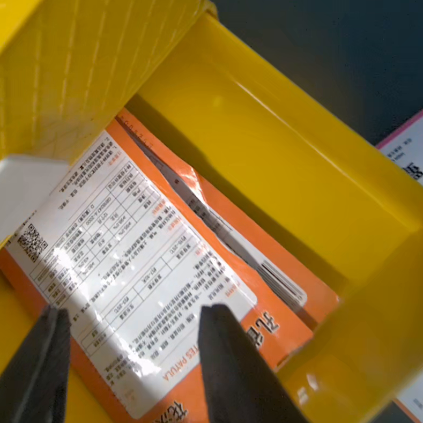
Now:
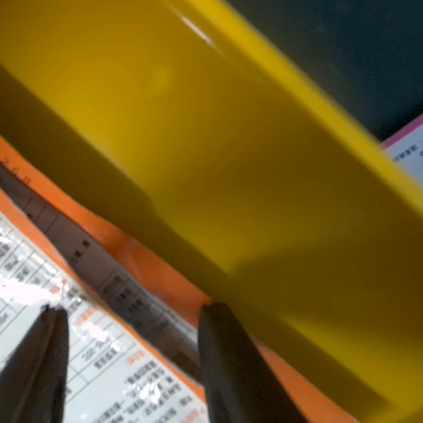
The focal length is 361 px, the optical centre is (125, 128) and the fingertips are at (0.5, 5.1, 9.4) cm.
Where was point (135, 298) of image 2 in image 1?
[202, 211]
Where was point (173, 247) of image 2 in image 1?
[221, 183]
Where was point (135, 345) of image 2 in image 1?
[201, 241]
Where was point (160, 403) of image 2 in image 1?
[213, 280]
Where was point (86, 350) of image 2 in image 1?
[172, 246]
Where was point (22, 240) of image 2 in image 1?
[144, 179]
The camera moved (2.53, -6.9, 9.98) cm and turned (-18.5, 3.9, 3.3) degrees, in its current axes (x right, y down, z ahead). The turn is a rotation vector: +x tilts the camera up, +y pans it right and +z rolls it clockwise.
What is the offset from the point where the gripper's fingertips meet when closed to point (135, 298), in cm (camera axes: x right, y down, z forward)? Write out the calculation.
Match in image 1: (202, 211)
Lens distortion: small
Without the rotation = (202, 211) rotated by (18.5, -3.9, -3.3) degrees = (176, 89)
Shift in y = 89 − 298 = -209 px
Pixels from centre = 89 − 128 = -39 px
Depth = (focal length × move down − pixels from centre × move ahead) / shift = (361 × (-6.9) − (-39) × 9.98) / (-209) = (-2490.9 − (-389.22)) / (-209) = -2101.68 / (-209) = 10.1 cm
Right of the camera ≈ 0.3 cm
Down from the camera ≈ 4.4 cm
From the fingertips = (right, down, depth) − fingertips = (0.3, 4.4, 10.1) − (0.5, 5.1, 9.4) = (-0.2, -0.7, 0.7) cm
Between the fingers? maybe
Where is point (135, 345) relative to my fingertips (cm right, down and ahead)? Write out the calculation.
Match in image 1: (201, 241)
Lens distortion: small
Without the rotation = (201, 241) rotated by (18.5, -3.9, -3.3) degrees = (175, 117)
Shift in y = 117 − 345 = -228 px
Pixels from centre = 117 − 128 = -11 px
Depth = (focal length × move down − pixels from centre × move ahead) / shift = (361 × (-6.9) − (-11) × 9.98) / (-228) = (-2490.9 − (-109.78)) / (-228) = -2381.12 / (-228) = 10.4 cm
Right of the camera ≈ 0.3 cm
Down from the camera ≈ 5.8 cm
From the fingertips = (right, down, depth) − fingertips = (0.3, 5.8, 10.4) − (0.5, 5.1, 9.4) = (-0.2, 0.7, 1.0) cm
Between the fingers? maybe
